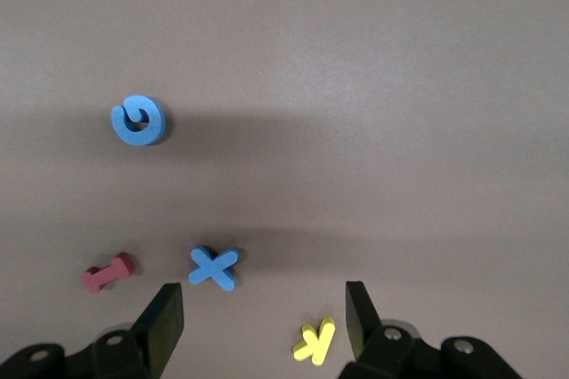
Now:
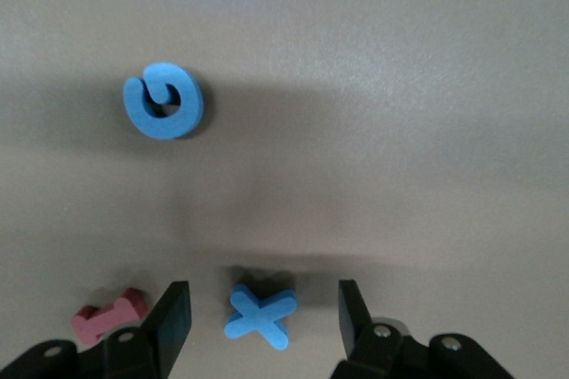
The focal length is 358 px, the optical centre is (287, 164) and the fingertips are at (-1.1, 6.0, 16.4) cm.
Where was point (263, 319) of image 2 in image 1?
[215, 268]
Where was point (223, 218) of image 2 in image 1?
[185, 198]
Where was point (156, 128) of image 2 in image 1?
[134, 138]
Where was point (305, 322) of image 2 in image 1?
[246, 269]
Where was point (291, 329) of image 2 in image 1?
[235, 275]
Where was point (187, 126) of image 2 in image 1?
[154, 136]
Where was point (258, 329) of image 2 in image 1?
[211, 276]
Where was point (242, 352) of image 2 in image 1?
[202, 295]
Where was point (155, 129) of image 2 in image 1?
[133, 139]
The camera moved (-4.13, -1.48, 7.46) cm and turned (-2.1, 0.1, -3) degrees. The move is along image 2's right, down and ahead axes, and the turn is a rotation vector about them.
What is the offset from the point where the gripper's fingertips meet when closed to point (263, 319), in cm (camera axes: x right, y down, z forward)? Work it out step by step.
In image 1: (215, 268)
Lens distortion: small
Corrected for the turn = (215, 268) rotated by (2.1, -0.1, 3) degrees = (210, 250)
Disparity in y = 250 - 319 = -69 px
Pixels from centre = 250 - 164 = 86 px
Depth = (focal length · move down - pixels from centre · move ahead) / disparity = (358 · (-1.48) - 86 · 7.46) / (-69) = (-529.84 - 641.56) / (-69) = -1171.4 / (-69) = 17.0 cm
Right of the camera = (x - centre x) · depth / focal length = (263 - 287) · 17.0 / 358 = -1.1 cm
Down from the camera = (y - centre y) · depth / focal length = (319 - 164) · 17.0 / 358 = 7.4 cm
Offset = (right, down, depth) - fingertips = (-1.1, 7.4, 17.0) - (-1.1, 6.0, 16.4) = (0.0, 1.4, 0.6) cm
Would closing now pinch that exact spot? maybe
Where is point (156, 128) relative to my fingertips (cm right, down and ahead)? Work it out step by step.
In image 1: (134, 138)
Lens distortion: small, but there's too little parallax to triangulate reliably
Estimated depth ≈ 15.2 cm
Right of the camera = (x - centre x) · depth / focal length = (156 - 287) · 15.2 / 358 = -5.6 cm
Down from the camera = (y - centre y) · depth / focal length = (128 - 164) · 15.2 / 358 = -1.5 cm
Offset = (right, down, depth) - fingertips = (-5.6, -1.5, 15.2) - (-1.1, 6.0, 16.4) = (-4.5, -7.5, -1.2) cm
Would closing now pinch that exact spot? no
